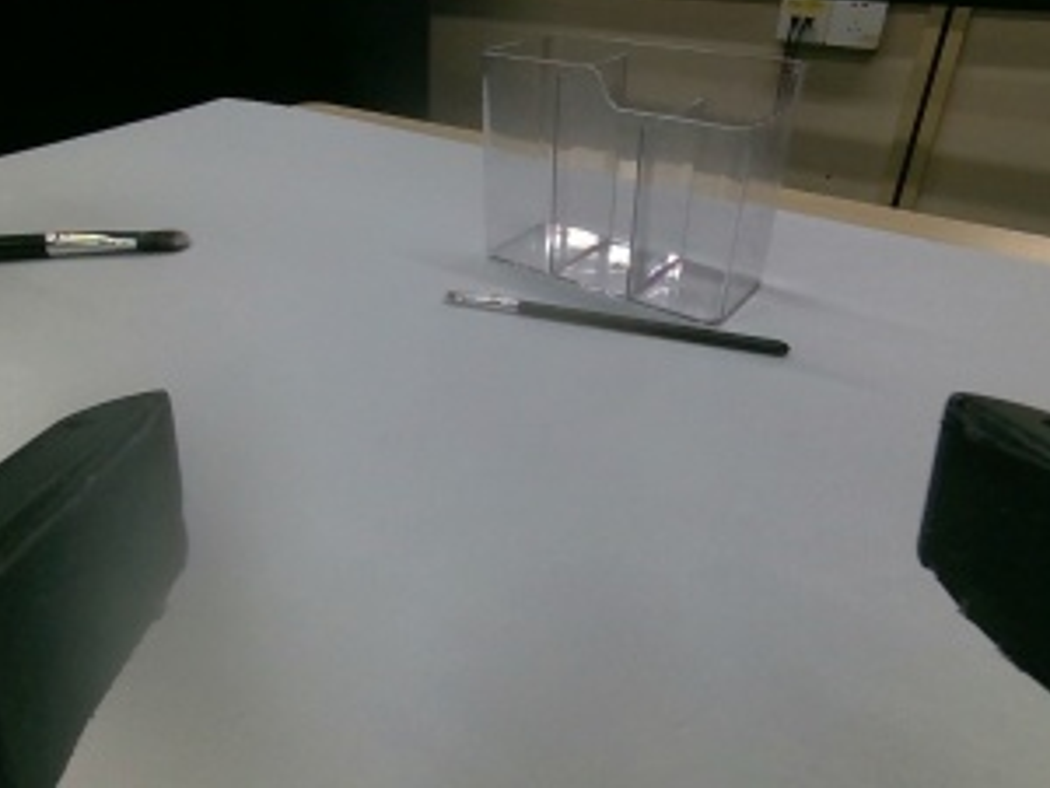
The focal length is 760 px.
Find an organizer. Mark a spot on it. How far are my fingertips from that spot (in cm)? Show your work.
Where the fingertips would meet: at (541, 410), depth ≈ 11.2 cm
Organizer: at (635, 131), depth ≈ 30.4 cm
Forward = object depth − fingertip depth = 30.4 − 11.2 = 19.2 cm
Right of the fingertips ≈ 5.3 cm
Down from the fingertips ≈ -10.1 cm
Straight-line distance = √(forward² + right² + down²) = √(19.2² + 5.3² + (-10.1)²) = 22.3 cm
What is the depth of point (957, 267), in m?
0.374
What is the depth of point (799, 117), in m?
1.433
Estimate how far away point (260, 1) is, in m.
1.372
